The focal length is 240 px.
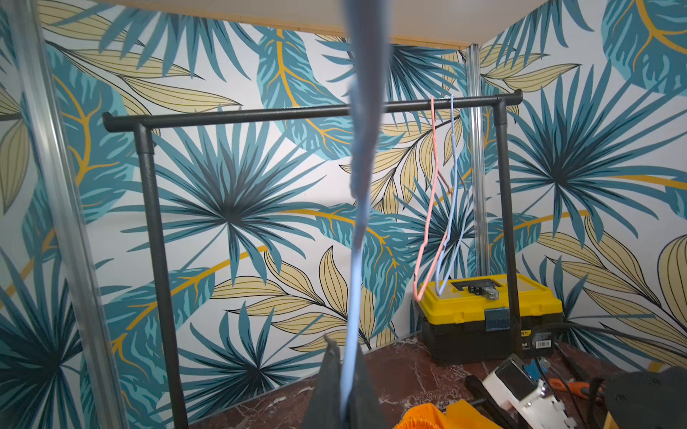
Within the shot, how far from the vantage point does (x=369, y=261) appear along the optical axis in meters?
0.809

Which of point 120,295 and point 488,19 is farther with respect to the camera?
point 488,19

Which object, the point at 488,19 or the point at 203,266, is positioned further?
the point at 488,19

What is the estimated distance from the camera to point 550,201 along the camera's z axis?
0.743 meters

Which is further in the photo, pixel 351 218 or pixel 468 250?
pixel 468 250

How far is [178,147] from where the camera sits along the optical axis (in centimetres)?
59.0

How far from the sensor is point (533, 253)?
81.2 cm

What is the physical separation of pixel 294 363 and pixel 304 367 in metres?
0.037

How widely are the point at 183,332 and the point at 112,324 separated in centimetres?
14.6

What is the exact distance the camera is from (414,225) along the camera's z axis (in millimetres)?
875

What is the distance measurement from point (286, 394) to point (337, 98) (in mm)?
814

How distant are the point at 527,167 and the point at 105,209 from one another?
118.1 cm

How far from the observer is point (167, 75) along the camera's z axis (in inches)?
22.51

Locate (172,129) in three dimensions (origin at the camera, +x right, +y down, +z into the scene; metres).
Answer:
(-0.414, -0.191, 0.583)

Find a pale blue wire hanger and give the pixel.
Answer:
[366,111]

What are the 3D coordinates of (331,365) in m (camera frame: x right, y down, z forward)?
(-0.004, 0.046, 0.078)

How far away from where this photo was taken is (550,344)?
2.190ft

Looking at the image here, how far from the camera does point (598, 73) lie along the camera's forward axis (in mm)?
604
